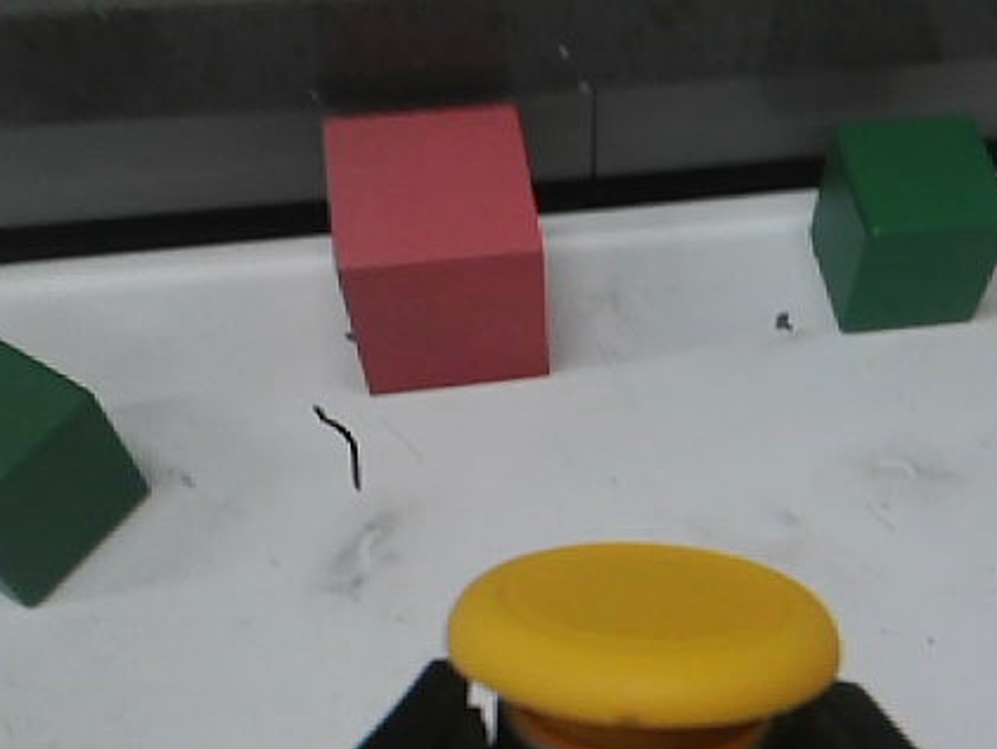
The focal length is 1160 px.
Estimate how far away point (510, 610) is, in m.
0.111
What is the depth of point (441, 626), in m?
0.338
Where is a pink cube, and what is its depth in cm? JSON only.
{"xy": [429, 188], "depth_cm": 34.2}
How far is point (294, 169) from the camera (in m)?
0.390
